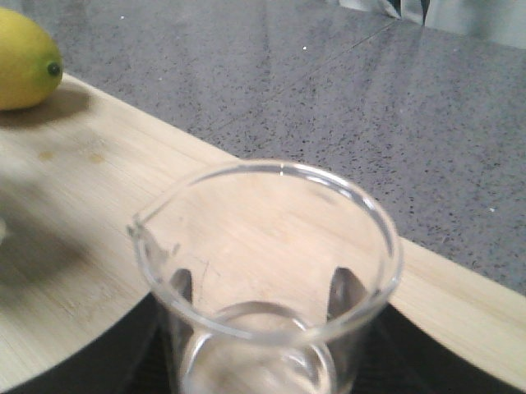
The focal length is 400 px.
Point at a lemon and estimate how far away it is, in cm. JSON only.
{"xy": [29, 53], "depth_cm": 23.5}
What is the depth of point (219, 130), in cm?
28.7
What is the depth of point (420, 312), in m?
0.155
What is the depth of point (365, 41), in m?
0.410
